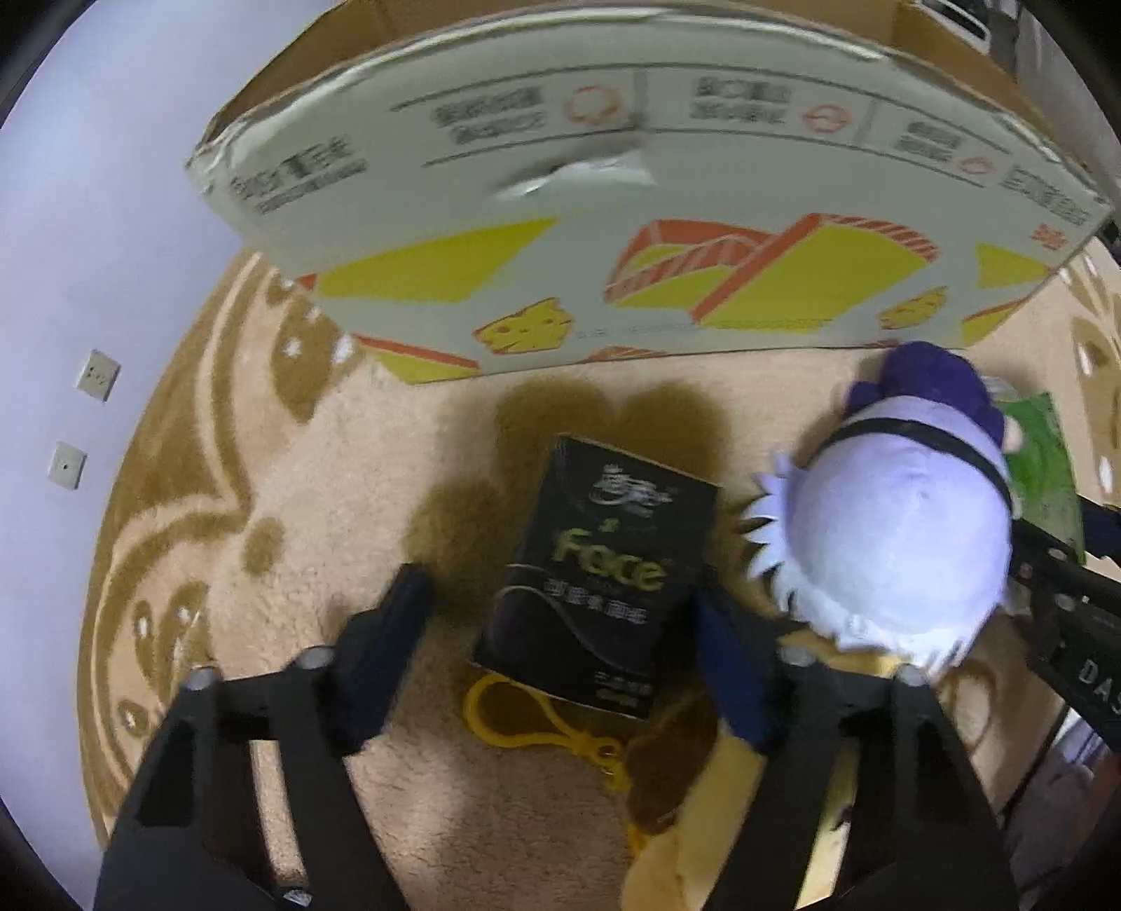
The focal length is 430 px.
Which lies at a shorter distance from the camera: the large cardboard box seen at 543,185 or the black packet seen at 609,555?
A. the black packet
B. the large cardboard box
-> B
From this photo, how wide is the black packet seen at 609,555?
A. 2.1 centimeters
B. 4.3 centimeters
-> B
